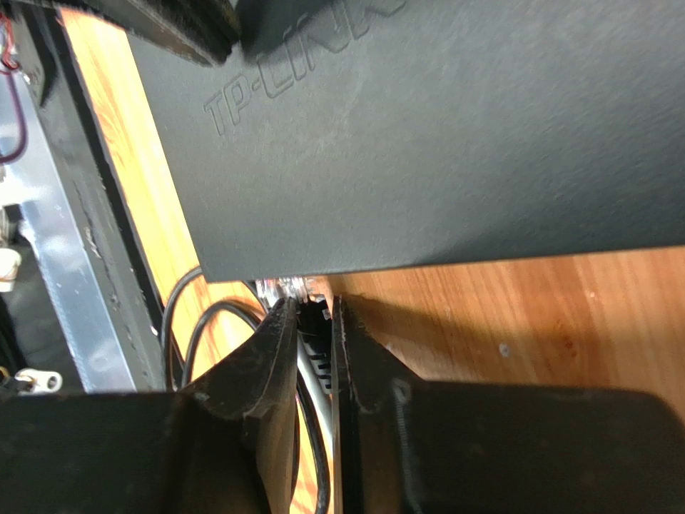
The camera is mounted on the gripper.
depth at the plug at pixel <314, 330> (inches): 6
true distance the surface at <521, 21> to the plug at pixel <314, 330> (inches): 4
less depth (the surface at <384, 117> vs the surface at <62, 280>): surface at <384, 117>
distance from camera to the surface at <173, 30> (inches): 3
camera-to-surface at <498, 37> distance (inches): 3
lens-to-surface at <45, 111> distance (inches): 15
the surface at <62, 280> → the surface at <384, 117> length (inches): 25
